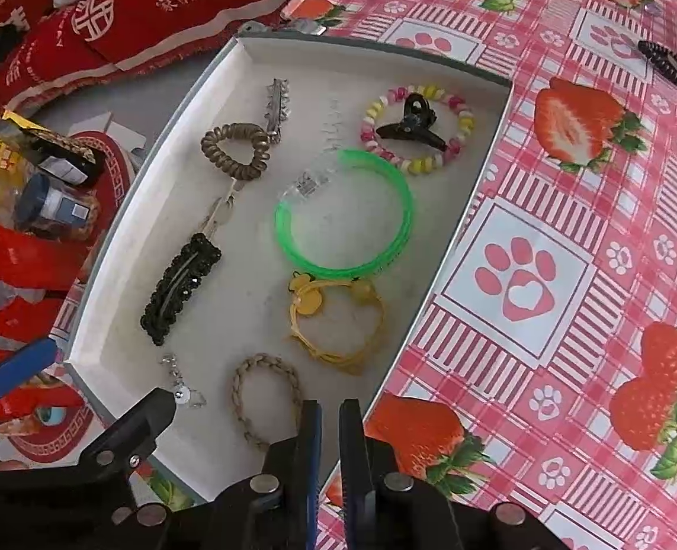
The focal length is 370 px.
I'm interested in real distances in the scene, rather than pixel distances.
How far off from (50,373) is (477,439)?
0.329m

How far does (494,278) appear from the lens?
18.4cm

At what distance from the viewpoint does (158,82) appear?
1116 mm

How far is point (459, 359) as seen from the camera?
7.09 inches

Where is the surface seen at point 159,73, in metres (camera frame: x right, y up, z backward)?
(-0.668, 0.803, -1.127)

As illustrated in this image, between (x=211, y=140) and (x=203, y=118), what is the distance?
4.0cm

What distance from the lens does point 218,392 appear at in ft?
0.681

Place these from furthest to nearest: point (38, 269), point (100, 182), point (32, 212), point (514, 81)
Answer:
1. point (100, 182)
2. point (32, 212)
3. point (38, 269)
4. point (514, 81)

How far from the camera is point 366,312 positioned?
0.194 m

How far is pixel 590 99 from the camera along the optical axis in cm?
18.8

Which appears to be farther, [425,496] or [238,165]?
[238,165]

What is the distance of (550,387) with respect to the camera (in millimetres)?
163

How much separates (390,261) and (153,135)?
1.182 meters

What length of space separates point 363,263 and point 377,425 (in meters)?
0.089

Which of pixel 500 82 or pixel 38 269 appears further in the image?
pixel 38 269

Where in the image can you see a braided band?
(265, 399)

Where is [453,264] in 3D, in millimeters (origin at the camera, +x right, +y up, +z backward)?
(62, 6, -192)

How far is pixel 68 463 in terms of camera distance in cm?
49.1
